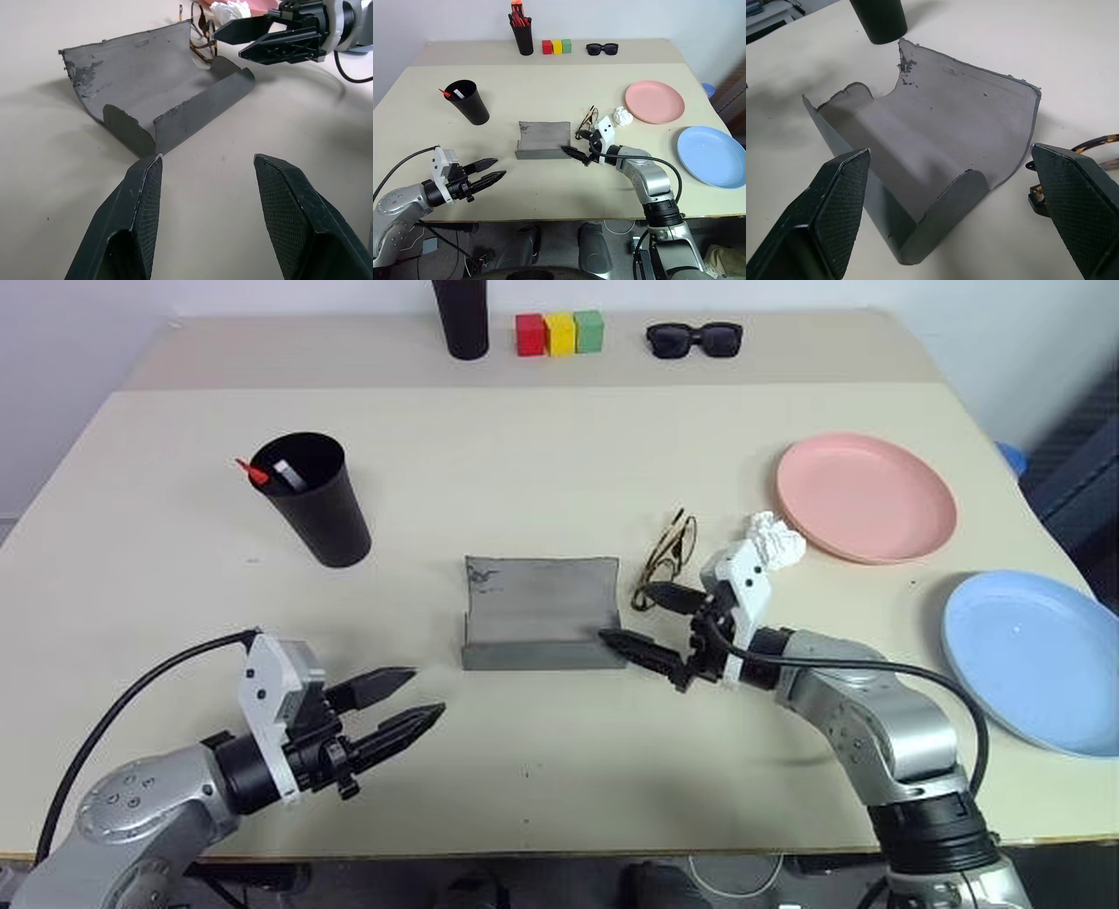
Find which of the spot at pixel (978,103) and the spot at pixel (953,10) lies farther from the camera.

The spot at pixel (953,10).

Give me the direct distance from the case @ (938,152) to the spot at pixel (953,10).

Roughly 10.9 inches.

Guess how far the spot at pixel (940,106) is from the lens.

Roughly 7.5 inches.

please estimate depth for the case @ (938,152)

Roughly 6.7 inches.

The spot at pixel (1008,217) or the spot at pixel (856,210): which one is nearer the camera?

The spot at pixel (856,210).

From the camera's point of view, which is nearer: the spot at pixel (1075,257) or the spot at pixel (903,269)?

The spot at pixel (1075,257).

